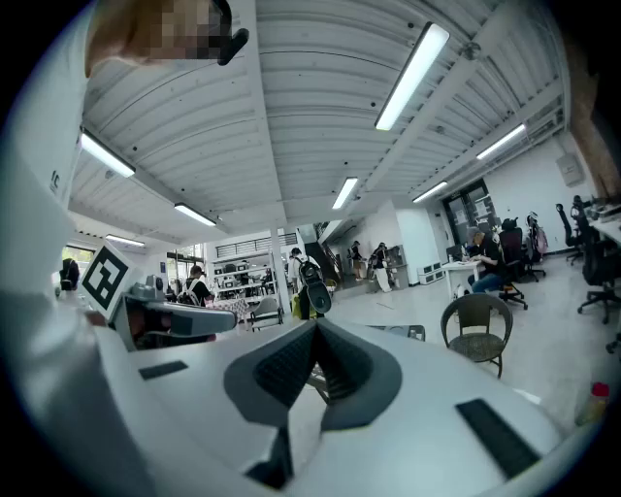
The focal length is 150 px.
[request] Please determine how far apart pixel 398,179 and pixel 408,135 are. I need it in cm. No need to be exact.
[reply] 168cm
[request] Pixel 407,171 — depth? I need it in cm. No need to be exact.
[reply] 286cm
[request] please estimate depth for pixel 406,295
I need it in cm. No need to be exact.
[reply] 325cm
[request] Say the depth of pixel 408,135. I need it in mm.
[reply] 1653mm
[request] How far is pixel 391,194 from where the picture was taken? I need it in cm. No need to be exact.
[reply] 408cm
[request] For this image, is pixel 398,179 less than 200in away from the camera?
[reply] yes
